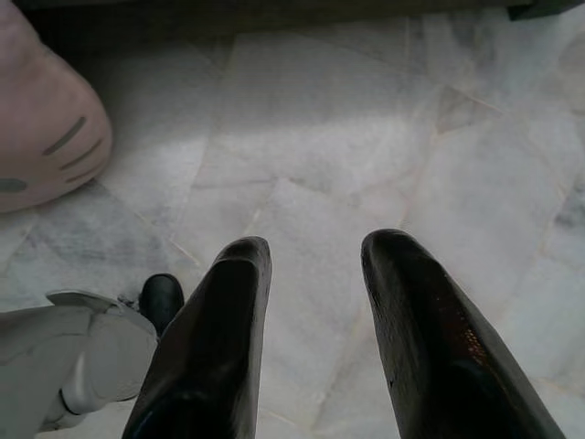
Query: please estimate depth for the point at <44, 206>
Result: 61.9 centimeters.
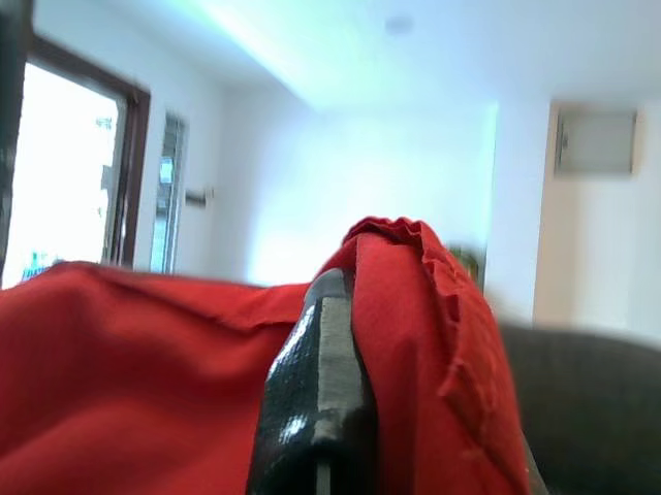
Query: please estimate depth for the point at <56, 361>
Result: 10.4 centimeters.
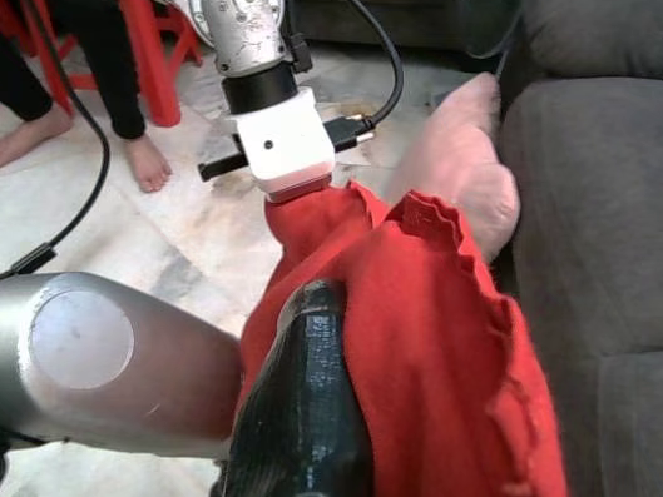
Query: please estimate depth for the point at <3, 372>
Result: 23.6 centimeters.
